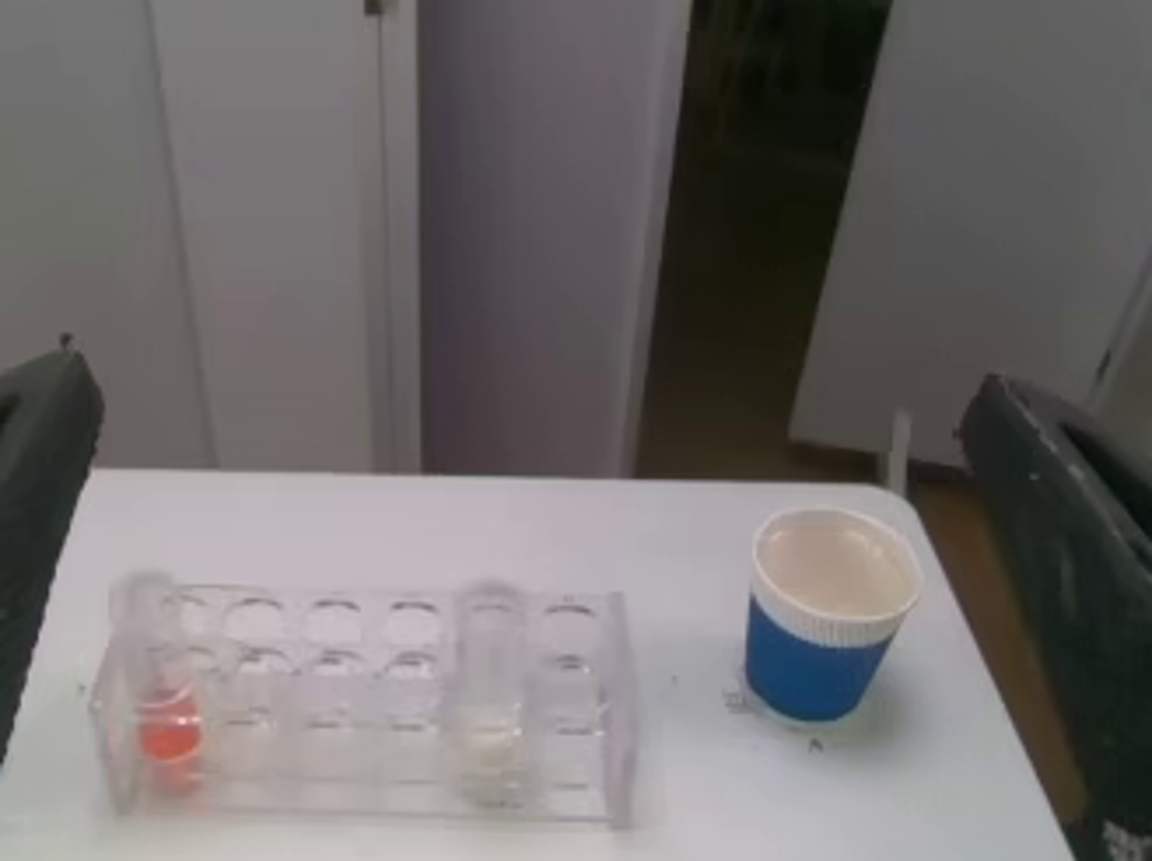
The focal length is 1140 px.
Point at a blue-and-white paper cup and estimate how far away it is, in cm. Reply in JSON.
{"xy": [838, 572], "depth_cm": 53.9}
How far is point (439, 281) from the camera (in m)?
1.462
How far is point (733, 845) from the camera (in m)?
0.509
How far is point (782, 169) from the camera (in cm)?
260.1
